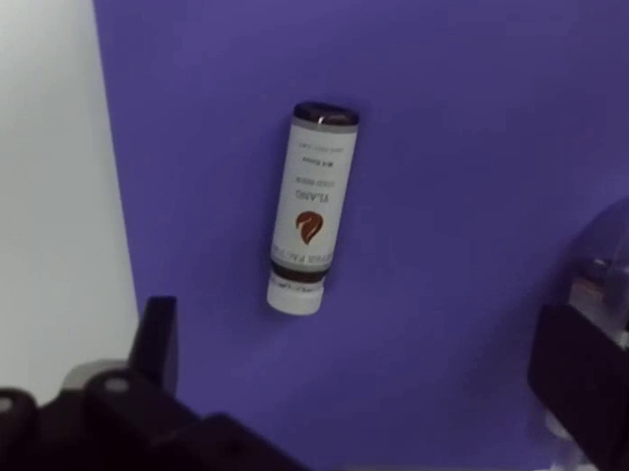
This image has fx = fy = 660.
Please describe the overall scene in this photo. A small cylindrical bottle with a white label and a white cap lies on a purple surface, with a pale area along the left side. Dark gripper parts appear at the lower left and lower right. A partly visible clear, shiny object is at the right edge.
Find which of the spot @ x=314, y=201 and the spot at x=572, y=346 lies farther from the camera. spot @ x=314, y=201
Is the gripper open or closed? The gripper is open.
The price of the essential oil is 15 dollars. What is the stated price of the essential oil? 15 dollars
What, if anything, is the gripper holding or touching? Nothing clearly visible
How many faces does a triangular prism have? A triangular prism has five faces.
